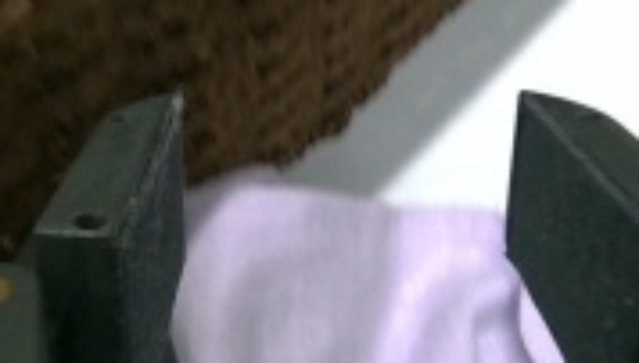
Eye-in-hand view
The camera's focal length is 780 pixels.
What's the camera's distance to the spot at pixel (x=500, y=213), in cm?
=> 21.5
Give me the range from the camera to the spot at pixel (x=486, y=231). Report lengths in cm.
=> 21.1
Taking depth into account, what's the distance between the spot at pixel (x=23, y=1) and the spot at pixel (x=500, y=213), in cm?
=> 14.3
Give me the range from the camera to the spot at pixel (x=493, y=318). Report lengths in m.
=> 0.198
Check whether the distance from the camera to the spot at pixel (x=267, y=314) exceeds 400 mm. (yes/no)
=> No
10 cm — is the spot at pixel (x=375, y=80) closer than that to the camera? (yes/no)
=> No
